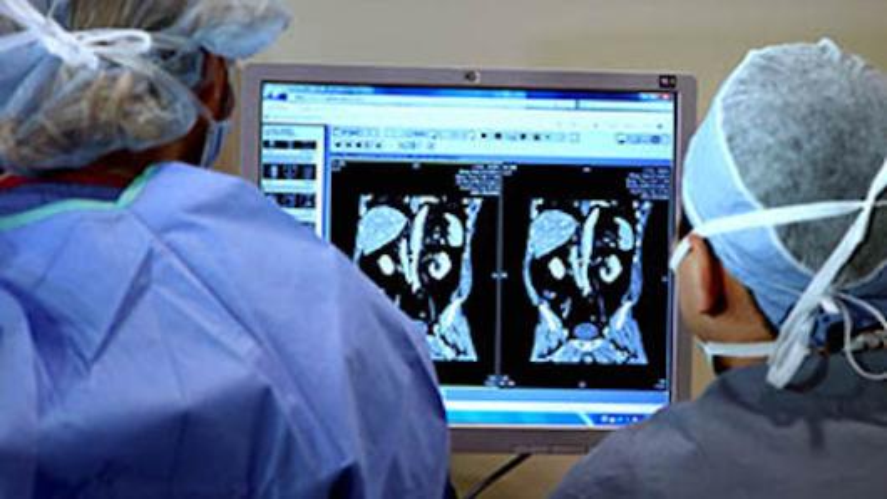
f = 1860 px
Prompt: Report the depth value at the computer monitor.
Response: Around 1.67 m.

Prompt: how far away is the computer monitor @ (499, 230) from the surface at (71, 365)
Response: Around 0.57 m.

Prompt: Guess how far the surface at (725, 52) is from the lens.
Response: Around 1.84 m.

